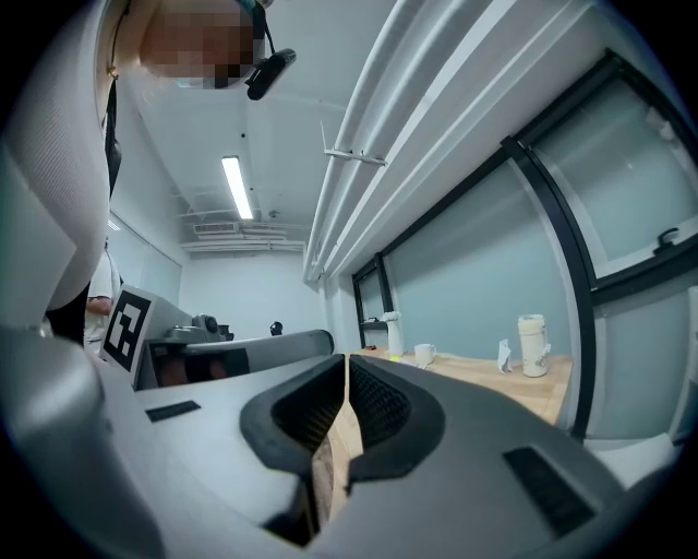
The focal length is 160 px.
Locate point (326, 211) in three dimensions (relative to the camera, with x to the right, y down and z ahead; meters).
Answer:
(-0.207, -0.569, 1.405)

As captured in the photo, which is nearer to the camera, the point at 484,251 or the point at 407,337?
the point at 484,251

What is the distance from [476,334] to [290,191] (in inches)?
122.44

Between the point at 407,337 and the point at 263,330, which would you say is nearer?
the point at 407,337

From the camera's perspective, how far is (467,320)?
982 mm

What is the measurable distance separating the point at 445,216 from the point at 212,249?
386.5cm

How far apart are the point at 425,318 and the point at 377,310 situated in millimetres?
842

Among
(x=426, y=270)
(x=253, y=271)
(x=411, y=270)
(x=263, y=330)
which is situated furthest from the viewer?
(x=253, y=271)

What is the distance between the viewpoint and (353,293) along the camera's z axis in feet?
8.835

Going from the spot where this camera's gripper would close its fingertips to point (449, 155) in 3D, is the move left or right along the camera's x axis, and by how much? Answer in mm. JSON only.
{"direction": "right", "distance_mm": 549}

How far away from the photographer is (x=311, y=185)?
2.519m

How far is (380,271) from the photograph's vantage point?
1.899 metres

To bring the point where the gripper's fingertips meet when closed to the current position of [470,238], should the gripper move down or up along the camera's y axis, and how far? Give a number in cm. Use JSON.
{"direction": "up", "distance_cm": 29.7}

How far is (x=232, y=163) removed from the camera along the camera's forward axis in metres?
1.398

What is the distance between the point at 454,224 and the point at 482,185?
337mm

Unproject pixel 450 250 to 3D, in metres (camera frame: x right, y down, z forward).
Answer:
(0.749, -0.182, 1.103)

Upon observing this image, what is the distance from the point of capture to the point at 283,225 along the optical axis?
3213 mm

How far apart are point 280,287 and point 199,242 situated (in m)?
1.914

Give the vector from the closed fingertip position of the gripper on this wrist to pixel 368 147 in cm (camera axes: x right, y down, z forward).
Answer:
(11.9, -83.9, 76.1)

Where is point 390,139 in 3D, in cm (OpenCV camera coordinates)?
(24.1, -79.6, 79.0)

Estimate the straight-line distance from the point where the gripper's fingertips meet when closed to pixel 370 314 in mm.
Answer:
2328

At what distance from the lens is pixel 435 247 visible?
1245 mm

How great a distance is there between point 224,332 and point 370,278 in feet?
7.887

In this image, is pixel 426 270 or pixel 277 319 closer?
pixel 426 270

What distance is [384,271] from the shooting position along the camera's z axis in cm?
189.7

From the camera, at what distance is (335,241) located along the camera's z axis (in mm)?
1965

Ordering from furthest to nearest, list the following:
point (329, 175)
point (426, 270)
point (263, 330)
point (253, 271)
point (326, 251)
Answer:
point (253, 271), point (263, 330), point (326, 251), point (426, 270), point (329, 175)
